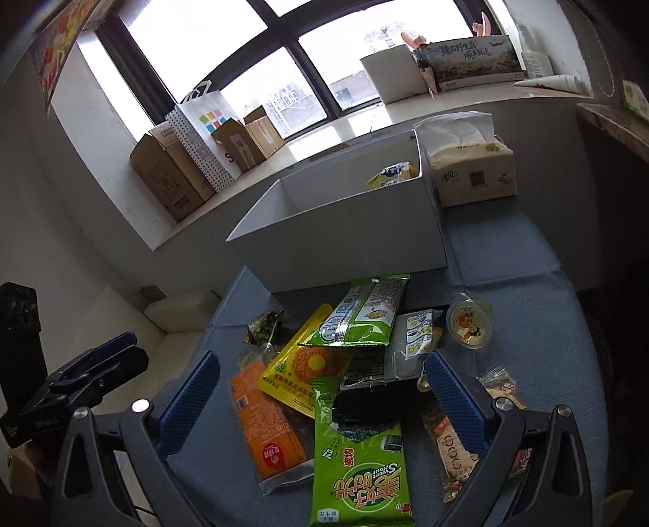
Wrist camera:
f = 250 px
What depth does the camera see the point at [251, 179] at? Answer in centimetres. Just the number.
64.2
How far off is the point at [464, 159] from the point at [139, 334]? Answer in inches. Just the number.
58.6
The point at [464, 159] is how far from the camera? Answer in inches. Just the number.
11.0
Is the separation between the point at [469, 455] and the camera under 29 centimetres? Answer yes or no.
Yes.
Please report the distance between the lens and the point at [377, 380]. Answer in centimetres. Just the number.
17.7
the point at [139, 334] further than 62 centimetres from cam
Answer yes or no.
Yes.
